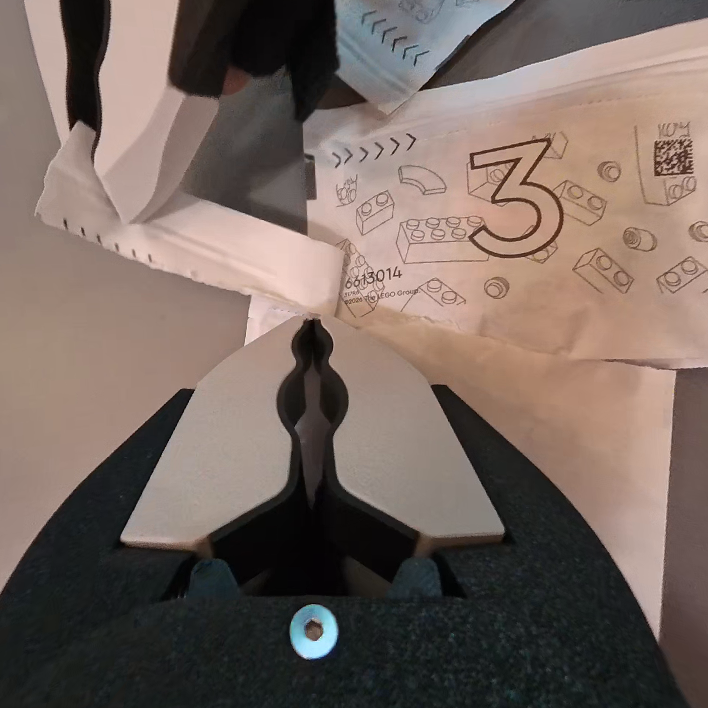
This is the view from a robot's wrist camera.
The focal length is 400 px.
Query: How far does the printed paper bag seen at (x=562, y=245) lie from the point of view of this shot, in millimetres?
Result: 157 millimetres
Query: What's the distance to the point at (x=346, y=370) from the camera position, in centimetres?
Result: 10.2 centimetres
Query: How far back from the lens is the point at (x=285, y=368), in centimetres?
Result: 10.1 centimetres
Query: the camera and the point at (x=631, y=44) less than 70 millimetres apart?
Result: no
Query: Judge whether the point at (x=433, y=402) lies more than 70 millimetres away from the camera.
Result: yes
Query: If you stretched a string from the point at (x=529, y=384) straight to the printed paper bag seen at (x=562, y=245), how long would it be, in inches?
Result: 2.1 inches
